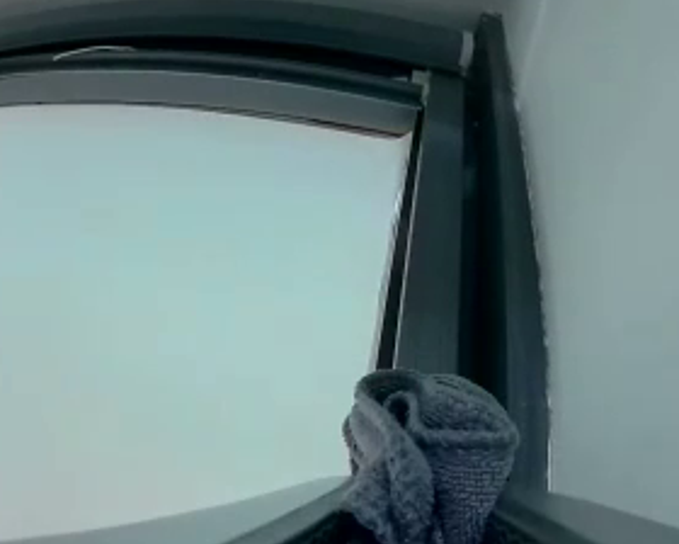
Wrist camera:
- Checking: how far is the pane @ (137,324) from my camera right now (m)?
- 0.327 m
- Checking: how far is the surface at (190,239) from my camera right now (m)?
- 0.360 m
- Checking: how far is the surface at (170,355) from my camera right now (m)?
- 0.315 m
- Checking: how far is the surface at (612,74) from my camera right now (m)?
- 0.116 m
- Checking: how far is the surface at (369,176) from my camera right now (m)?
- 0.383 m
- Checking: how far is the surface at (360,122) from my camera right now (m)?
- 0.393 m
